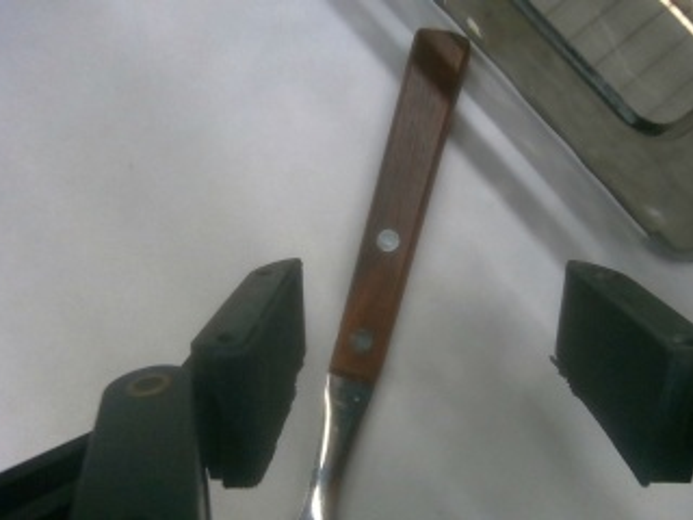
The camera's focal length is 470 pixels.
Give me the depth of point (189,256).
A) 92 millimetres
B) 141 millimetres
B
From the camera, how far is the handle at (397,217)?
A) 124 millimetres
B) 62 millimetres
A
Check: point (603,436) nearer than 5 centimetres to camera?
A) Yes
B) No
B
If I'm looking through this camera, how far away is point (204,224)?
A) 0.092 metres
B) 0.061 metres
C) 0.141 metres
C
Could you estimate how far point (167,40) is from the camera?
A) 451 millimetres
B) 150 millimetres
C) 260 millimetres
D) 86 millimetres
B
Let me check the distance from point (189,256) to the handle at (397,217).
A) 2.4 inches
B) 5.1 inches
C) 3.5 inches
A
